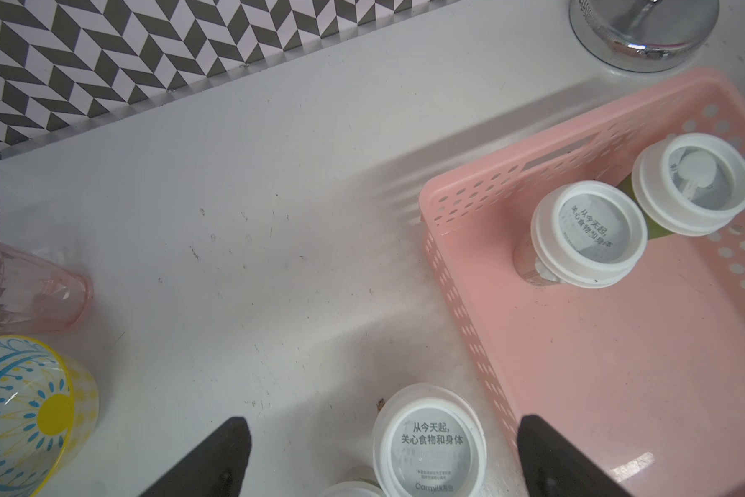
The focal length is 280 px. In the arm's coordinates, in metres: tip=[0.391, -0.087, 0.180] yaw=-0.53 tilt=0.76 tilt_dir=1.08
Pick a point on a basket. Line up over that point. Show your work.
Basket: pixel (623, 359)
Where the gripper would land: (370, 374)
Offset right in the picture ≈ 0.221 m
Offset up in the picture ≈ 0.011 m
Picture right, in the arm's axes = (cos(yaw), sin(yaw)) = (cos(-0.53), sin(-0.53)) = (0.863, -0.506)
Picture up, in the arm's axes = (-sin(yaw), cos(yaw)) = (0.506, 0.863)
Move = offset right × picture right + offset up × picture up = 0.221 × (0.863, -0.506) + 0.011 × (0.506, 0.863) = (0.196, -0.102) m
New position = tip + move = (0.391, -0.087) + (0.196, -0.102) = (0.587, -0.189) m
Length of the move = √(0.196² + (-0.102)²) = 0.221 m
Lined up to begin with (within 0.02 m)? 0.221 ≥ 0.02, so no
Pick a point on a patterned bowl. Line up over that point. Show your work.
Patterned bowl: pixel (37, 401)
Where the gripper would land: (370, 374)
Offset right in the picture ≈ -0.288 m
Offset up in the picture ≈ -0.018 m
Picture right, in the arm's axes = (cos(yaw), sin(yaw)) = (cos(-0.53), sin(-0.53)) = (0.863, -0.506)
Picture up, in the arm's axes = (-sin(yaw), cos(yaw)) = (0.506, 0.863)
Move = offset right × picture right + offset up × picture up = -0.288 × (0.863, -0.506) + (-0.018) × (0.506, 0.863) = (-0.258, 0.130) m
New position = tip + move = (0.391, -0.087) + (-0.258, 0.130) = (0.133, 0.043) m
Length of the move = √((-0.258)² + 0.130²) = 0.289 m
Lined up to begin with (within 0.02 m)? 0.289 ≥ 0.02, so no
